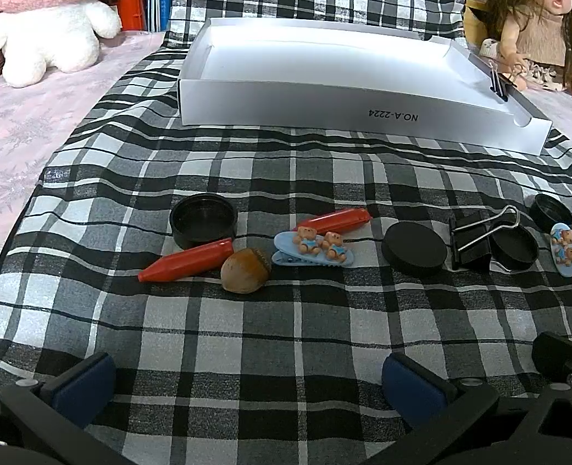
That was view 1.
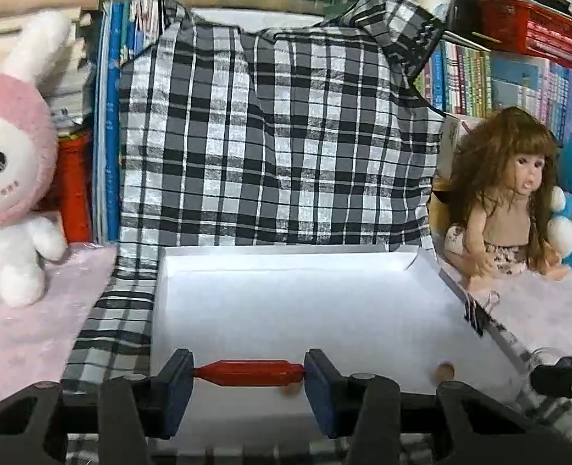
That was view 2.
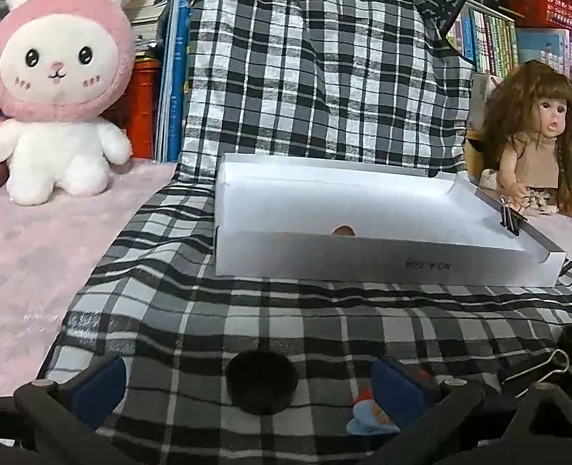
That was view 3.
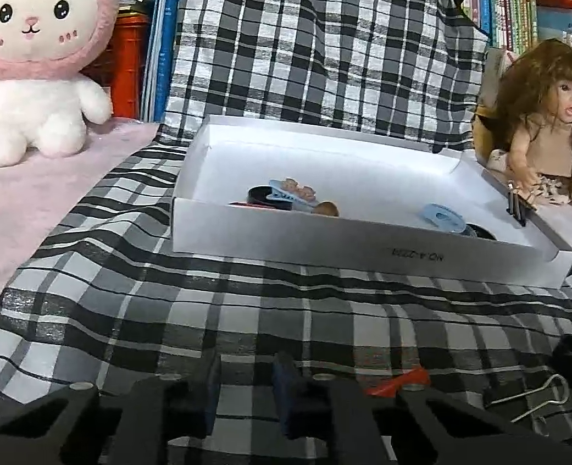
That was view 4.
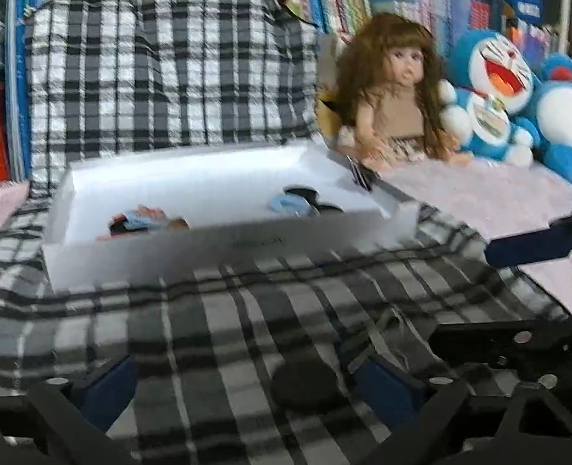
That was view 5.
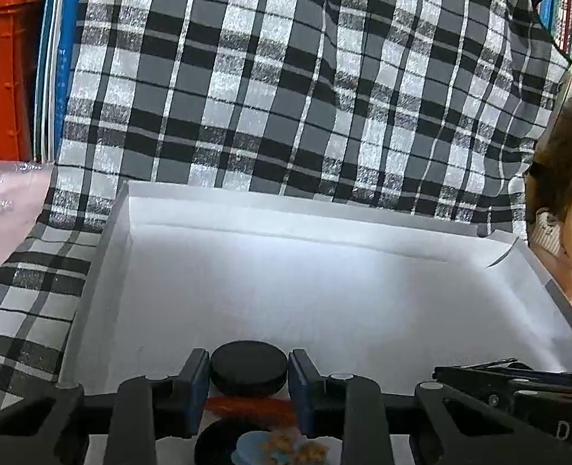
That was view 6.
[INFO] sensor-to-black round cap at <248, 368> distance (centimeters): 16.1
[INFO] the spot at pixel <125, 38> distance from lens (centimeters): 21.5
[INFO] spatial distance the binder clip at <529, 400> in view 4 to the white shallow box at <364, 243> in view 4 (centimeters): 13.4
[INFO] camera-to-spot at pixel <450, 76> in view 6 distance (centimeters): 28.9
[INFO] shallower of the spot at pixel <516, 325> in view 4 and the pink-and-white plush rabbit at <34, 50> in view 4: spot at pixel <516, 325> in view 4
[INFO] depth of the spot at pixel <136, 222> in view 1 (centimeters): 20.7
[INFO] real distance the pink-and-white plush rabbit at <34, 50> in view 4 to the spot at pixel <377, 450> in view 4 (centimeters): 41.3
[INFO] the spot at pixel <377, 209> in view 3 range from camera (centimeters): 43.0
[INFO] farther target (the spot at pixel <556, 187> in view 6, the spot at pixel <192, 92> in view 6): spot at pixel <556, 187> in view 6
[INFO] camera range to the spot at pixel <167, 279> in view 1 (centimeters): 17.5
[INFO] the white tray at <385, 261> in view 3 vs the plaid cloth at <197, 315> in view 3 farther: white tray
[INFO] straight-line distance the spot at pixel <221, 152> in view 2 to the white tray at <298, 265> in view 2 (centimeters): 15.1
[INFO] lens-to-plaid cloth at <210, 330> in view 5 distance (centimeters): 22.8
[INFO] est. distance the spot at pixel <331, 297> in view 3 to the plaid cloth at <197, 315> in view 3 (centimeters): 8.9
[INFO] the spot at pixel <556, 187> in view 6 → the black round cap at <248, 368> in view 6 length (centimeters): 37.8
